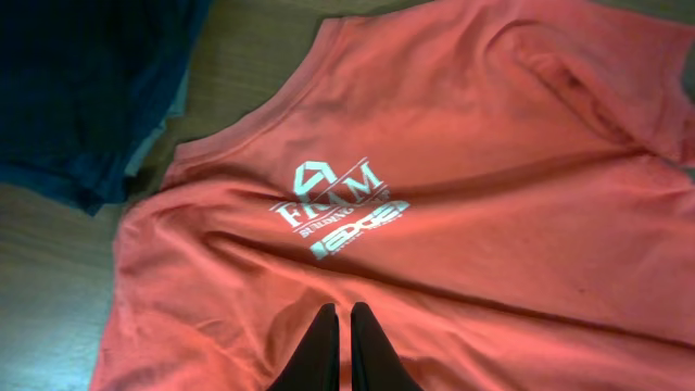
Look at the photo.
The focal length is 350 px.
Along the approach vector, what's the offset from the TCP to the red-orange T-shirt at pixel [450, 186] in meters?
Answer:
0.226
I need to center on the red-orange T-shirt. Shift left or right?
Answer:
right
